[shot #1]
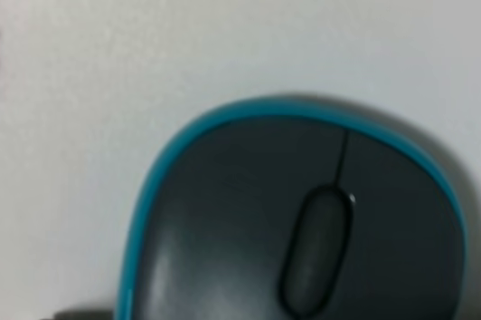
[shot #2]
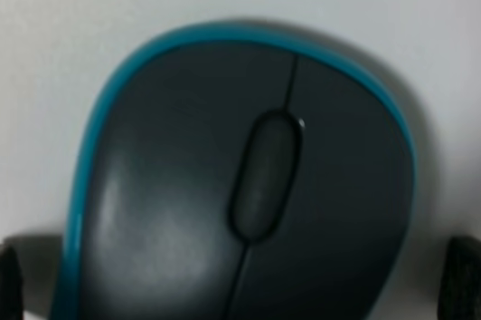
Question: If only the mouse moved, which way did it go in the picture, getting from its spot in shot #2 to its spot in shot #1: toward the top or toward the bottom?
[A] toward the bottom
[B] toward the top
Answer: A

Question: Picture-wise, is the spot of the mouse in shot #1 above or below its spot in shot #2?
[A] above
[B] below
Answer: B

